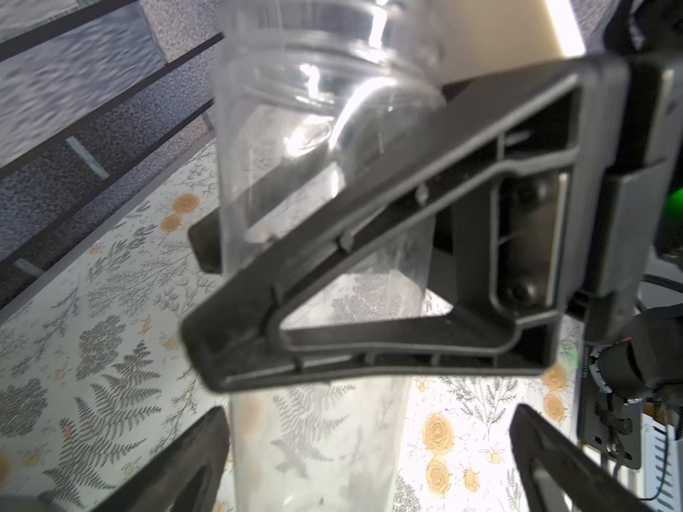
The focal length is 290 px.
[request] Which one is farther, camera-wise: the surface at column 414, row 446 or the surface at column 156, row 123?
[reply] the surface at column 156, row 123
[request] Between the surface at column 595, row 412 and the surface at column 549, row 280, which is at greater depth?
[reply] the surface at column 595, row 412
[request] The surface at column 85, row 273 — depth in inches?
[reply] 17.5 inches
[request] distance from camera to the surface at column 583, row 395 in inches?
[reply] 13.9 inches
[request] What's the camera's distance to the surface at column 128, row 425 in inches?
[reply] 13.9 inches
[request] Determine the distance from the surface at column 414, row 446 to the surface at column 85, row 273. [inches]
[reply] 19.7 inches
